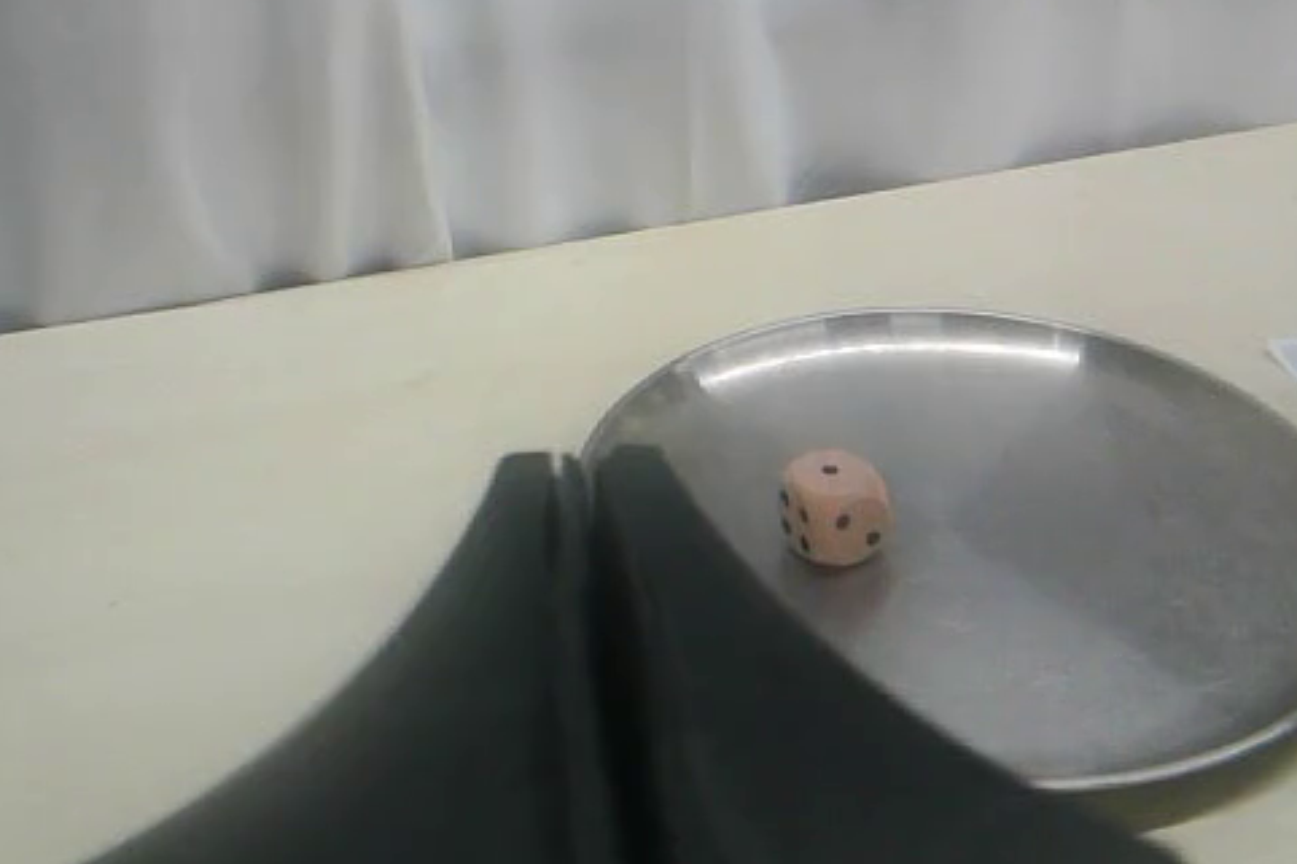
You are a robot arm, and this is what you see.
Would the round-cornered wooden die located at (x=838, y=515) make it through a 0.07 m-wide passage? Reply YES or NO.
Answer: YES
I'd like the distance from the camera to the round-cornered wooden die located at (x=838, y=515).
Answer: Around 42.6 cm.
